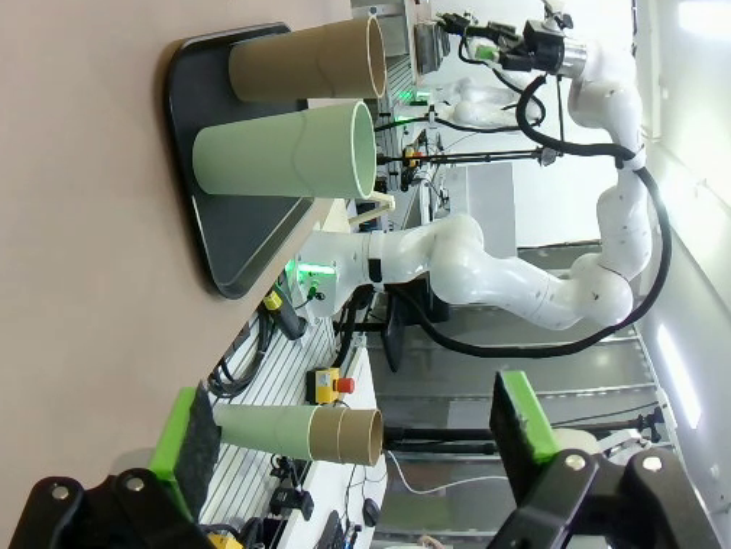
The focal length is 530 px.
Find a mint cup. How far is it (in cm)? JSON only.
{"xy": [317, 151], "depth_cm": 41.6}
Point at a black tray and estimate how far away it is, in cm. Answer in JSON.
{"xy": [241, 231], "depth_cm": 59.7}
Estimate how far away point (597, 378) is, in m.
3.571
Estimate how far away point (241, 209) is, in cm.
59.9
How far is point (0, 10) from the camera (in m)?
0.249
